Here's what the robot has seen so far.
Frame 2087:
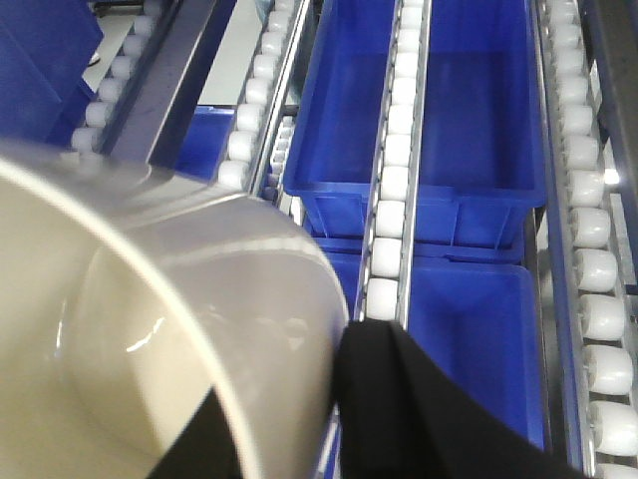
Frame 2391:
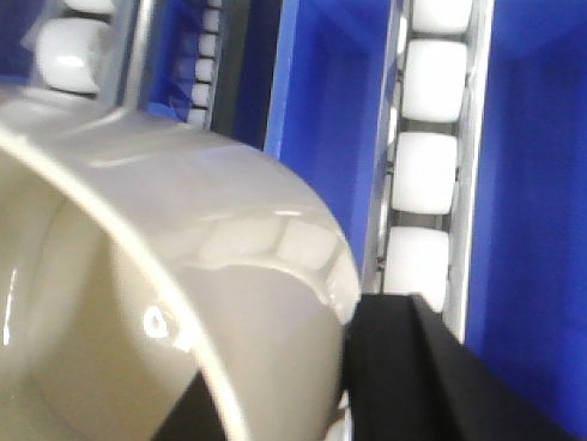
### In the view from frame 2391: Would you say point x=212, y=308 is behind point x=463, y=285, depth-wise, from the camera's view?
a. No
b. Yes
a

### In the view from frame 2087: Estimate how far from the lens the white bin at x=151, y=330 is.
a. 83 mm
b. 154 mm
b

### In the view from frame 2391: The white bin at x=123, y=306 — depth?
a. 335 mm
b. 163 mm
b

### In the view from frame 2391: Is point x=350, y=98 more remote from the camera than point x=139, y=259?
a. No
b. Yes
b

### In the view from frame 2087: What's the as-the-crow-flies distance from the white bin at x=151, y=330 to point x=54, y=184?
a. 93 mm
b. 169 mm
a

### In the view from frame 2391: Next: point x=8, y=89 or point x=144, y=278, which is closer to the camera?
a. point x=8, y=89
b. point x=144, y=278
a

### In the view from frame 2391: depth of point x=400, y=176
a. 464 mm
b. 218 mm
b

